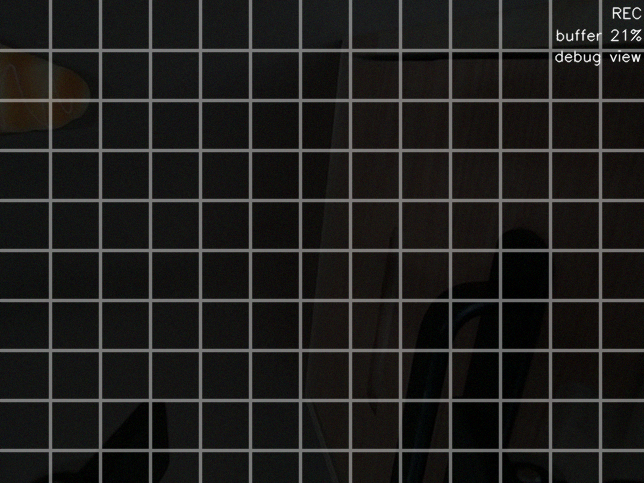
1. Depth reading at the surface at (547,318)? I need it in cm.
15.4 cm
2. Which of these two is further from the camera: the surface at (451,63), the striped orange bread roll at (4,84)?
the striped orange bread roll at (4,84)
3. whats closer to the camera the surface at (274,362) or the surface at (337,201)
the surface at (337,201)
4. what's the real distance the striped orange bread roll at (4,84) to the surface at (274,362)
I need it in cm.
30.4 cm
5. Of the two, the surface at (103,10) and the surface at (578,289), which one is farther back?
the surface at (103,10)
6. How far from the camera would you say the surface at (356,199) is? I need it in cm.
34.2 cm
